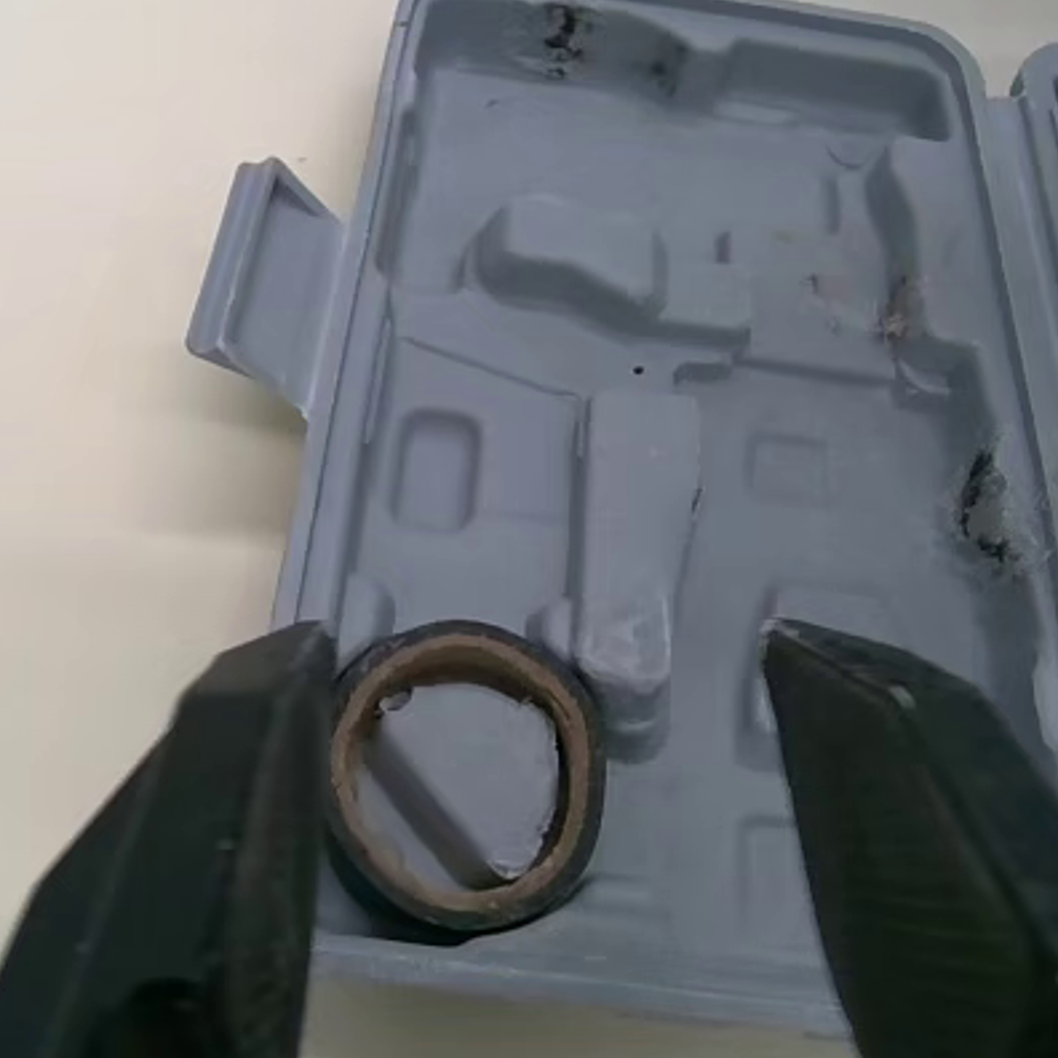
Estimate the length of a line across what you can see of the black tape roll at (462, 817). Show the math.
True size ≈ 4.3 cm
Edges: (452, 929), (482, 623)
Apparent size = √((482 - 452)² + (929 - 623)²) = 307 px
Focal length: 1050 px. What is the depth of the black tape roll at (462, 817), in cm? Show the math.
Distance = focal length · true size / apparent size = 1050 · 4.3 / 307 = 14.7 cm
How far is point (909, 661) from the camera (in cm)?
8.2
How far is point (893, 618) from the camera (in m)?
0.172
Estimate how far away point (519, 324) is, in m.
0.190
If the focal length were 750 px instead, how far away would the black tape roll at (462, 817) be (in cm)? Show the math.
Distance = focal length · true size / apparent size = 750 · 4.3 / 307 = 10.5 cm
